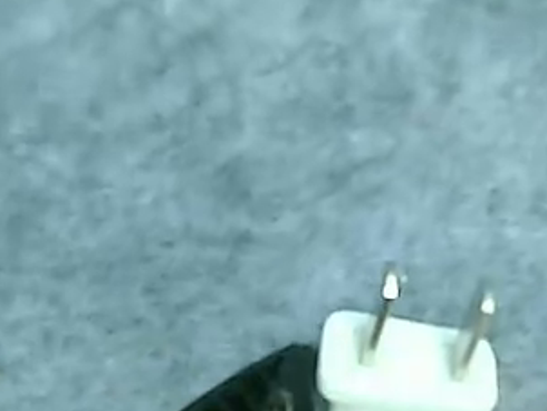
Question: Tell me how far into the scene the point at (377,96) sits, measured from the camera. A rough figure will do.
Answer: It's about 4 in away.

Question: Work out how far the point at (127,225) is from the camera's viewpoint. A rough figure will do.
Answer: Approximately 4 in.

Question: Say the depth of the point at (216,105). A rough figure will do.
Answer: 4 in from the camera.

Question: how far away is the point at (44,114) from the camera in this shot
A rough figure will do.
Answer: Depth: 4 in.

Question: Give me the depth of the point at (241,124). A rough figure will do.
Answer: Maybe 4 in.

Question: How far into the scene is the point at (357,286), counting from the camera? A rough figure will do.
Answer: It's roughly 4 in from the lens.

Question: Can you tell how far the point at (312,310) is from the camera? A rough figure will do.
Answer: Estimated at 4 in.

